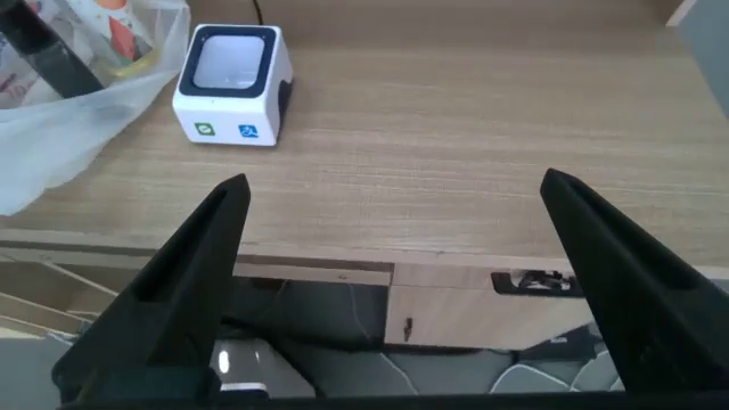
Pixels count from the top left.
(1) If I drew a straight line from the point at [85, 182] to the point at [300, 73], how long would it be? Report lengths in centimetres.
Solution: 26.1 centimeters
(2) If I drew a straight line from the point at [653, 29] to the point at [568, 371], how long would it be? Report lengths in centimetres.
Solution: 86.6 centimeters
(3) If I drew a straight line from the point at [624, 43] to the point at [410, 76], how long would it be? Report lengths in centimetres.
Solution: 29.5 centimeters
